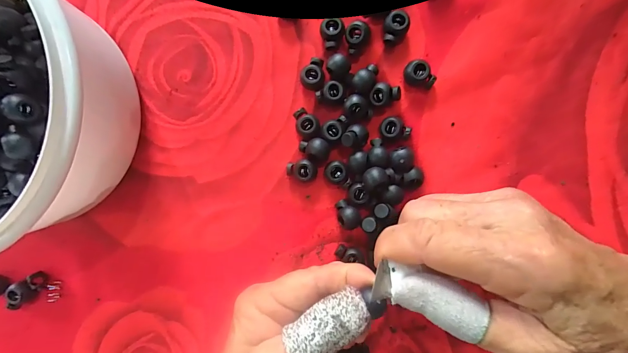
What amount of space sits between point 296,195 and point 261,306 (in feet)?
0.238

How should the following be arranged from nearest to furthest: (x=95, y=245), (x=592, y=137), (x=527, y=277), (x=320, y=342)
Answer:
(x=527, y=277) → (x=320, y=342) → (x=592, y=137) → (x=95, y=245)

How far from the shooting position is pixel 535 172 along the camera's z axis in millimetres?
188

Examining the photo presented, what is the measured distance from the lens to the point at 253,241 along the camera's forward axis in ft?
0.675

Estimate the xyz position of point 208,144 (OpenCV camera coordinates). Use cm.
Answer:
(-7.1, -2.1, 20.3)

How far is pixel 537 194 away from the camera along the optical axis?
7.47 inches

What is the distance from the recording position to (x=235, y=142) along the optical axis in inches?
7.96

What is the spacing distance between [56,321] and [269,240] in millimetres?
162

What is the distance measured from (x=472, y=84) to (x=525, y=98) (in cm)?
3.3

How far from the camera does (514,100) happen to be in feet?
0.616

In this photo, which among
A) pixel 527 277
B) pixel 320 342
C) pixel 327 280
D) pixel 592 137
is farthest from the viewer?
pixel 592 137

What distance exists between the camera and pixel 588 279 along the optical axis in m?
0.111

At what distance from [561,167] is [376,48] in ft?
0.450

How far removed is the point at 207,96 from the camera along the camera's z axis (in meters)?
0.202

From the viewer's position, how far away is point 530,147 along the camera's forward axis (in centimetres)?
18.7

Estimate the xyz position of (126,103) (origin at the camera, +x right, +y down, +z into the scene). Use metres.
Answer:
(-0.110, -0.043, 0.176)

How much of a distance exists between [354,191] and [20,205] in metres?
0.166

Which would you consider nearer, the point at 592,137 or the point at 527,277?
the point at 527,277

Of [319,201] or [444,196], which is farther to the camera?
[319,201]

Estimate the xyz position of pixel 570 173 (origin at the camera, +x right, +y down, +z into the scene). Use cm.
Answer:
(15.9, -0.2, 18.7)

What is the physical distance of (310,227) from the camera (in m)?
0.205

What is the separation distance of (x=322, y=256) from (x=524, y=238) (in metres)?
0.121

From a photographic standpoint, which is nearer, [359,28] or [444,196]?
[444,196]
